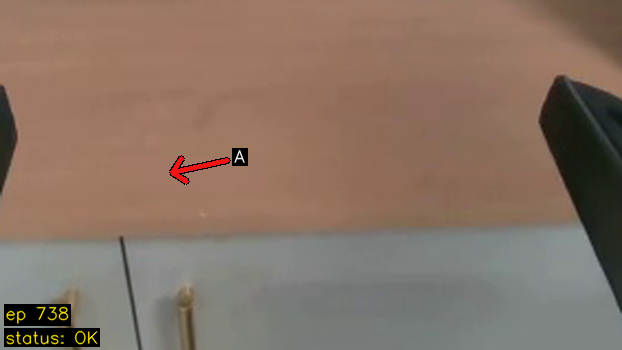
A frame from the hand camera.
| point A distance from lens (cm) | 44 |
